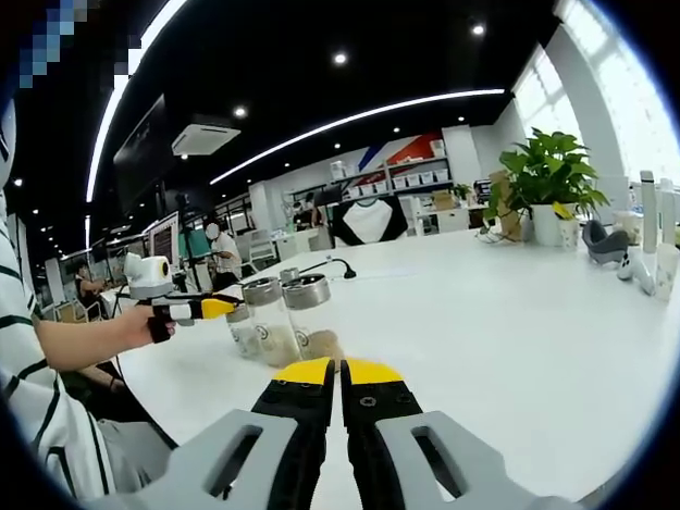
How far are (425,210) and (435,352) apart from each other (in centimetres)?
306.5

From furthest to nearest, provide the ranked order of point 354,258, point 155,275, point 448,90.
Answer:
point 448,90 > point 354,258 > point 155,275

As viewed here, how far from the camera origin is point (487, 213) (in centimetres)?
62.2

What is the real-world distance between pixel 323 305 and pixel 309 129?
4.138 m

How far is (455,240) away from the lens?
2.798 ft

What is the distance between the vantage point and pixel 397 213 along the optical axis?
1391 mm

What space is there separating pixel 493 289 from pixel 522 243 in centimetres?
40.5

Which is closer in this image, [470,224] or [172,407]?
[172,407]

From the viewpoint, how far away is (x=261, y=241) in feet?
11.696

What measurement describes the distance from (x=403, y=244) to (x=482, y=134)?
491.4cm

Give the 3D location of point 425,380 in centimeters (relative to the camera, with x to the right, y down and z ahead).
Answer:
(9.3, 13.5, 21.0)

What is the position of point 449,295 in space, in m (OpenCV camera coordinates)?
(0.212, 0.077, 0.403)

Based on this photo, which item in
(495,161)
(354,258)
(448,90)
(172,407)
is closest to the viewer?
(172,407)

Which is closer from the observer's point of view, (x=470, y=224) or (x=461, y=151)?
(x=470, y=224)

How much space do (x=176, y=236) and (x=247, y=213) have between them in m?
4.713

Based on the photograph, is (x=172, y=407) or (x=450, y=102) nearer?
(x=172, y=407)

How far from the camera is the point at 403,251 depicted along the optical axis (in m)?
0.881

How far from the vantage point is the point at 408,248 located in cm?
90.9

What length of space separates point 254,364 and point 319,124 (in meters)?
4.537

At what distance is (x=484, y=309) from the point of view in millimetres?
314

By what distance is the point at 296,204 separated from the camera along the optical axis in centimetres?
516.3

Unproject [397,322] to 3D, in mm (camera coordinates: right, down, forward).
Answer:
(95, 111, 359)

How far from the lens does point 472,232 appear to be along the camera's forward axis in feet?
3.126
